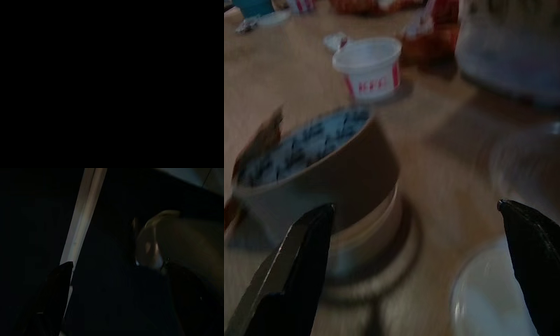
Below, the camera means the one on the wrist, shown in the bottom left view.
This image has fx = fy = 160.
Let me check the distance from the surface at [39, 225] to the surface at [62, 200]. Spell it out.
one hundred ten millimetres
How far back from the lens is the surface at [103, 223]? Spell it out.
five hundred twenty-six millimetres
How far do you reckon the pale table leg at [84, 215] is from the surface at [48, 205]? Spell it out.
one hundred fifteen millimetres
Camera-to-pale table leg at [84, 215] range? Spell it out.
five hundred eleven millimetres
camera to the surface at [56, 227] distance pls
Spell it out.
five hundred sixteen millimetres
What distance separates the surface at [48, 205] from the camera? Spell it out.
four hundred ninety-four millimetres
